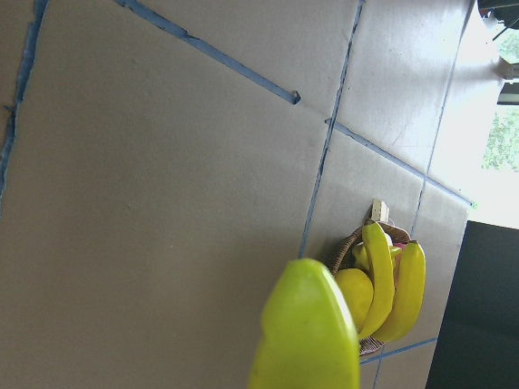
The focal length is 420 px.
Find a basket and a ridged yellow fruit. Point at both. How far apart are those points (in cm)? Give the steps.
Basket: pixel (341, 258), depth: about 60.2 cm
Ridged yellow fruit: pixel (403, 316), depth: about 64.6 cm
Difference in the image plane: about 13.9 cm
Depth difference = 64.6 - 60.2 = 4.4 cm
Total distance = sqrt(difference in the image plane^2 + depth difference^2) = sqrt(13.9^2 + 4.4^2) = 14.6 cm
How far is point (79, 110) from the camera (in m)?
0.33
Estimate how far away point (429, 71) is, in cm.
81.1
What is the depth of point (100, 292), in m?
0.37
